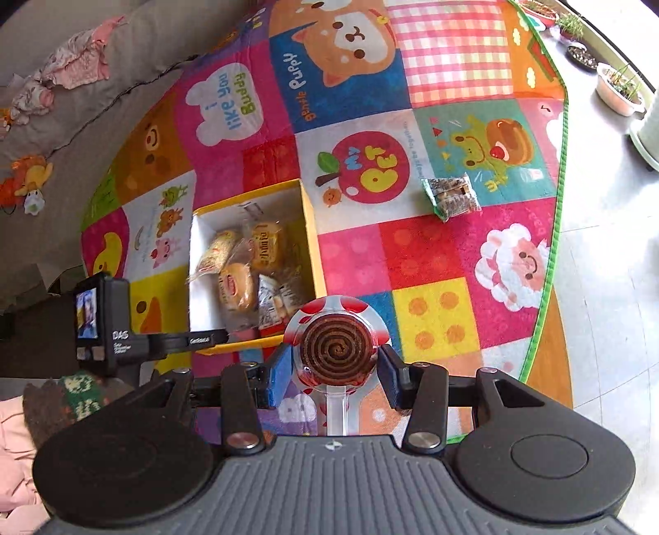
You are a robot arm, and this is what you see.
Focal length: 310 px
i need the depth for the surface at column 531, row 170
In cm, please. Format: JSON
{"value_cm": 38.4}
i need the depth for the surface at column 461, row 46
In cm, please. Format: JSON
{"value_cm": 35.0}
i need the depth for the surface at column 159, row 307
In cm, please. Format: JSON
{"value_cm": 43.7}
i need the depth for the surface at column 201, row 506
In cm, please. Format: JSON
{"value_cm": 3.7}
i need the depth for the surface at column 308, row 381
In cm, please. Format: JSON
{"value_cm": 13.1}
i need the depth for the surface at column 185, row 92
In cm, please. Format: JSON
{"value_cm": 41.7}
